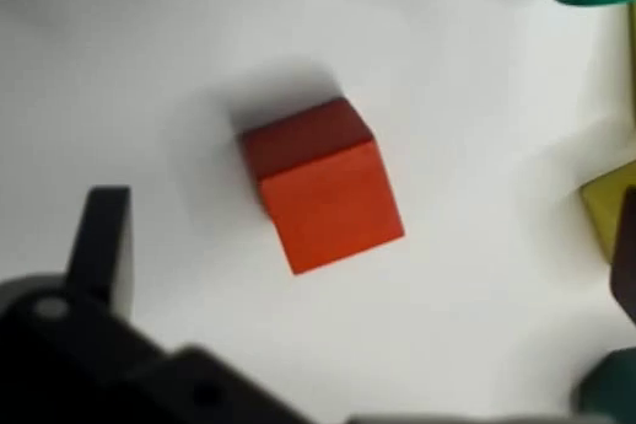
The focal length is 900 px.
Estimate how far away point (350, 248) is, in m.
0.228
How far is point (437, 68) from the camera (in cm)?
24.5
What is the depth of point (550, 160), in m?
0.258
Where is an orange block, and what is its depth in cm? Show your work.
Pixel: (317, 168)
Opposite edges: (297, 114), (349, 255)
Size in pixels = sqrt((349 - 297)**2 + (255 - 114)**2) = 150 px
Real size ~ 3.9 cm
Depth = focal length * real size / size in pixels = 900 * 3.9 / 150 = 23.4 cm
